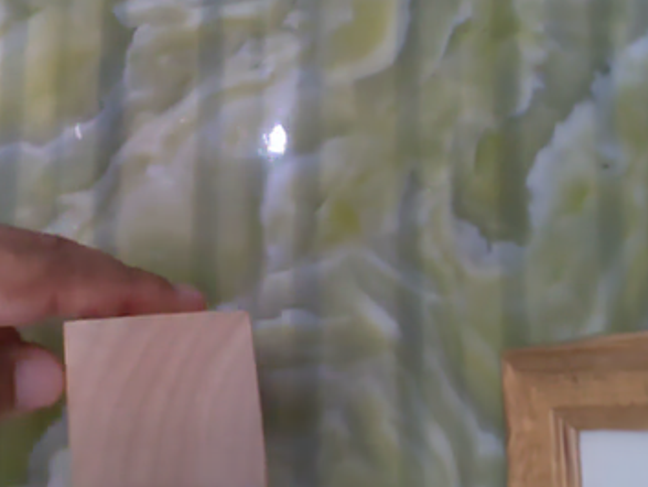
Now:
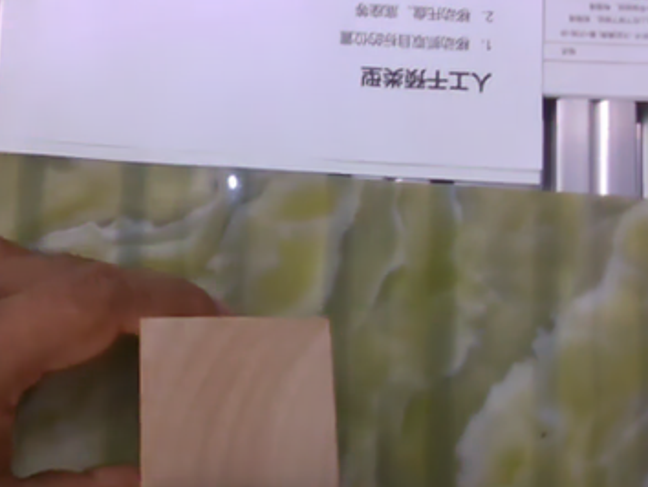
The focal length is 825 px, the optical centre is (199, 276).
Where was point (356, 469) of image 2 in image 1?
[432, 200]
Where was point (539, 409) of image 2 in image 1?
[601, 143]
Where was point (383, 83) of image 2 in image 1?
out of view
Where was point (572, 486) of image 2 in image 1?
[635, 211]
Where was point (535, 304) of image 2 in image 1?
[593, 51]
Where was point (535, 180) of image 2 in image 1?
out of view
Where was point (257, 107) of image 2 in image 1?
out of view
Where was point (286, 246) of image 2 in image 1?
[358, 3]
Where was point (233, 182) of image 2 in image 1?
out of view
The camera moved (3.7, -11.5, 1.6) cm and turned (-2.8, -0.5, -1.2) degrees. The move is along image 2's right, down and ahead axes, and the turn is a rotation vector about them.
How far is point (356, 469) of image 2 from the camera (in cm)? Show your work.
In image 1: (432, 200)
Lens distortion: small
Without the rotation = (432, 200) rotated by (2.8, 0.5, 1.2) degrees = (443, 164)
Shift in y = 164 - 469 = -305 px
Pixels from centre = 164 - 276 = -112 px
Depth = (focal length · move down - pixels from centre · move ahead) / shift = (825 · (-11.5) - (-112) · 1.6) / (-305) = (-9487.5 - (-179.2)) / (-305) = -9308.3 / (-305) = 30.5 cm
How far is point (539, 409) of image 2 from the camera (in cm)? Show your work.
In image 1: (601, 143)
Lens distortion: small
Without the rotation = (601, 143) rotated by (2.8, 0.5, 1.2) degrees = (617, 109)
Shift in y = 109 - 409 = -300 px
Pixels from centre = 109 - 276 = -167 px
Depth = (focal length · move down - pixels from centre · move ahead) / shift = (825 · (-11.5) - (-167) · 1.6) / (-300) = (-9487.5 - (-267.2)) / (-300) = -9220.3 / (-300) = 30.7 cm
